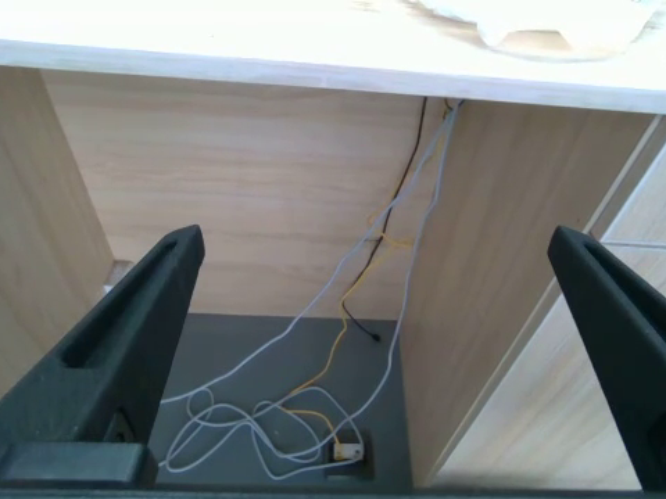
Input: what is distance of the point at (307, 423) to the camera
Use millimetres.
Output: ~1126 millimetres
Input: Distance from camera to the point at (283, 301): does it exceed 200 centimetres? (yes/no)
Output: no
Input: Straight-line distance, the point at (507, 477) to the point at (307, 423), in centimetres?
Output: ~46.3 centimetres
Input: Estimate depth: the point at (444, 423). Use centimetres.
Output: ~83.9 centimetres
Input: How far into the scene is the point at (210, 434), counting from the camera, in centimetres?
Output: ~110.4 centimetres
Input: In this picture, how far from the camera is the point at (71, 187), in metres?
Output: ~0.963 metres
